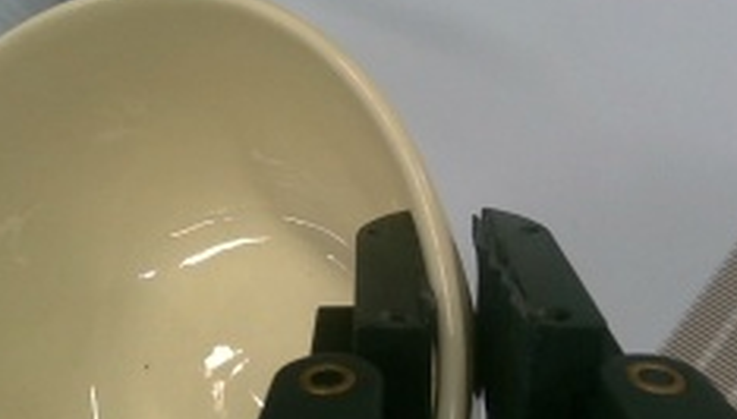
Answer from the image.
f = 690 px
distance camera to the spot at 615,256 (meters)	0.237
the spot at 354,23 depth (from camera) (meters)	0.316
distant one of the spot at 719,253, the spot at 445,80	spot at 445,80
